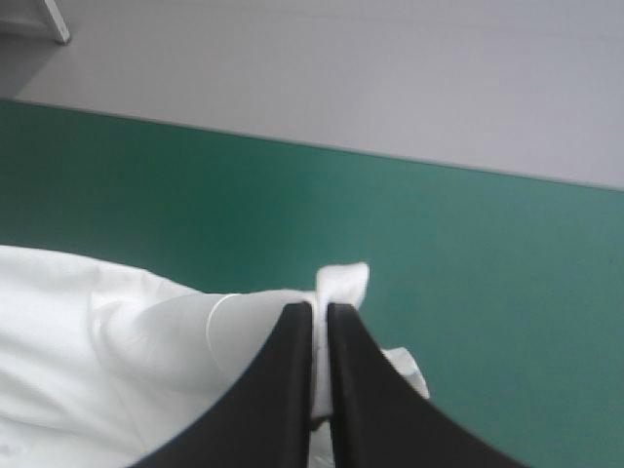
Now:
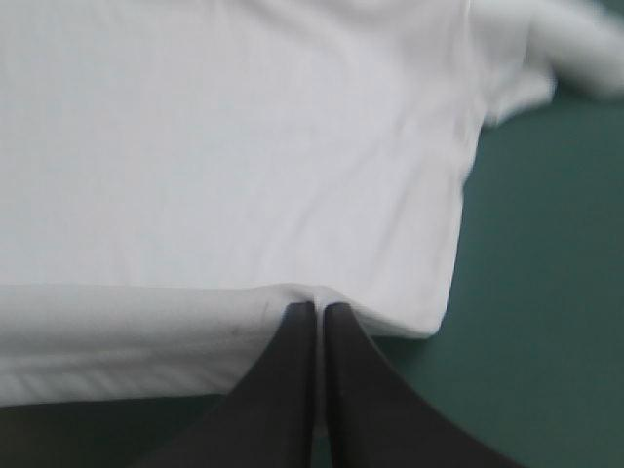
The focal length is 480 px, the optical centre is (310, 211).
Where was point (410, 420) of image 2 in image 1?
on the gripper
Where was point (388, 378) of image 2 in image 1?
on the gripper
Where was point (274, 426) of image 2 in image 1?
on the gripper
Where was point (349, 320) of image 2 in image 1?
on the gripper
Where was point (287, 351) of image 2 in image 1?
on the gripper
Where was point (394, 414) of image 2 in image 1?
on the gripper
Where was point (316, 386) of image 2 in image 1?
on the gripper
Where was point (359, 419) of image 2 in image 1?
on the gripper
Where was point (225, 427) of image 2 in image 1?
on the gripper
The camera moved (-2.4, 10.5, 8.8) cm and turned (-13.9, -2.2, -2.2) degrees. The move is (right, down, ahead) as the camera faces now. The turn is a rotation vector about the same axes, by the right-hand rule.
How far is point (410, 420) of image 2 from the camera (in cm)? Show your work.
Match in image 1: it moves with the camera, so can't triangulate
Depth ~ 7.0 cm
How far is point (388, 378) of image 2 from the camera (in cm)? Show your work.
Match in image 1: it moves with the camera, so can't triangulate
Depth ~ 8.4 cm
